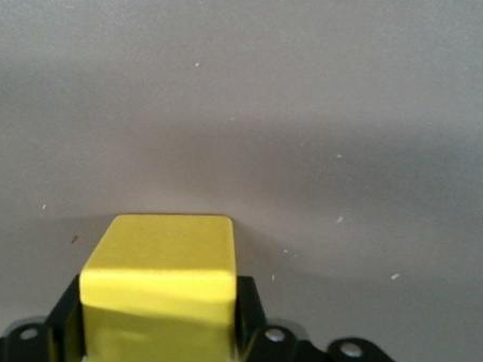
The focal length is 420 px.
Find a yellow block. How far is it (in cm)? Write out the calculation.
Location: (160, 275)
Endpoints: (84, 308), (234, 308)
Size in pixels = 234 - 84 = 150 px
Actual size ≈ 4.7 cm
Distance = focal length · actual size / size in pixels = 420 · 4.7 / 150 = 13.2 cm
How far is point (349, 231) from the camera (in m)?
0.17
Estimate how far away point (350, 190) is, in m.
0.17
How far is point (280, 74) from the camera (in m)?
0.16
